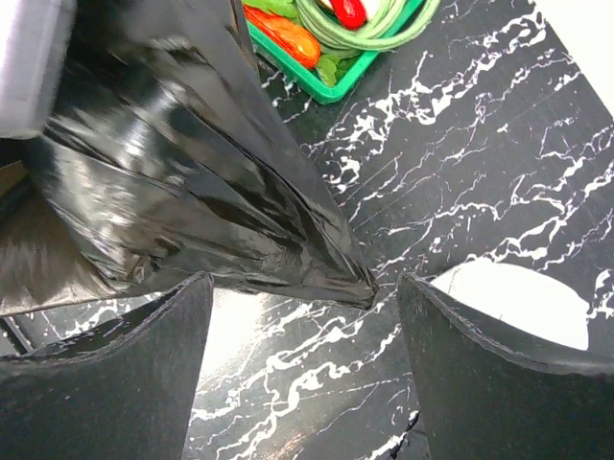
The estimated depth of the surface at (537, 312) from the camera is 35.0cm.
Of the surface at (409, 158) and the surface at (141, 261), the more distant from the viewpoint is the surface at (409, 158).
Judging by eye, the surface at (378, 421) is 44.0cm from the camera.
Relative to the camera, the surface at (288, 93) sits at a depth of 44.5cm.
Between the surface at (333, 97) and the surface at (582, 68), the one closer to the camera is the surface at (333, 97).
